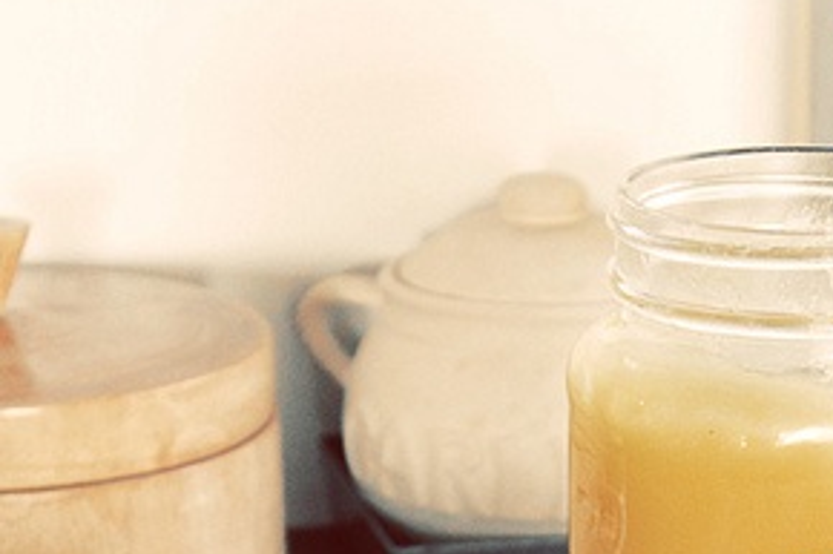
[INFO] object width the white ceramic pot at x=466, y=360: 10 centimetres
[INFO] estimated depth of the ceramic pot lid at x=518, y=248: 104 centimetres
